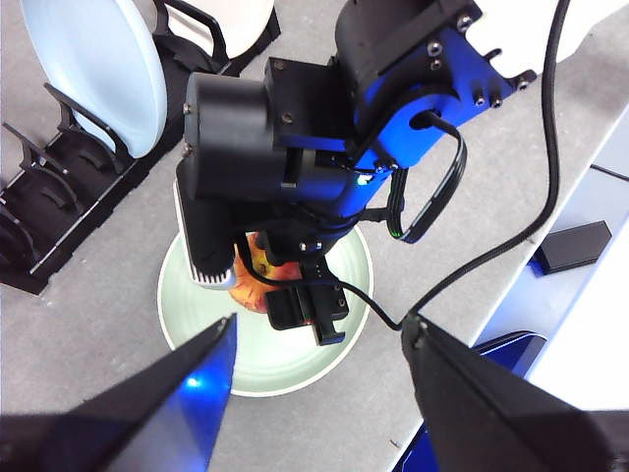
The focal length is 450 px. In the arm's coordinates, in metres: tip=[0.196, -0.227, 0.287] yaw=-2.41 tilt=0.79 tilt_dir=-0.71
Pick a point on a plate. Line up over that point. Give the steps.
Plate: at (278, 363)
Going straight down, the gripper lands at: (367, 401)
Gap right in the image ~ -0.078 m
Gap up in the image ~ 0.033 m
Image right, in the arm's axes = (cos(yaw), sin(yaw)) = (cos(-2.41), sin(-2.41)) = (-0.744, -0.668)
Image up, in the arm's axes = (-sin(yaw), cos(yaw)) = (0.668, -0.744)
Move = gap right * image right + gap up * image up = -0.078 * (-0.744, -0.668) + 0.033 * (0.668, -0.744) = (0.080, 0.028) m
Target = tip + move = (0.196, -0.227) + (0.080, 0.028) = (0.276, -0.199) m
Length of the move = sqrt(0.080**2 + 0.028**2) = 0.085 m
Lined up before the move (within 0.02 m)? 0.085 >= 0.02, so no
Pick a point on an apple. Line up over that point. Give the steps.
Apple: at (248, 292)
Going straight down, the gripper lands at: (367, 401)
Gap right in the image ~ -0.095 m
Gap up in the image ~ 0.085 m
Image right, in the arm's axes = (cos(yaw), sin(yaw)) = (cos(-2.41), sin(-2.41)) = (-0.744, -0.668)
Image up, in the arm's axes = (-sin(yaw), cos(yaw)) = (0.668, -0.744)
Move = gap right * image right + gap up * image up = -0.095 * (-0.744, -0.668) + 0.085 * (0.668, -0.744) = (0.127, 0.000) m
Target = tip + move = (0.196, -0.227) + (0.127, 0.000) = (0.323, -0.227) m
Length of the move = sqrt(0.127**2 + 0.000**2) = 0.127 m
Lined up before the move (within 0.02 m)? 0.127 >= 0.02, so no
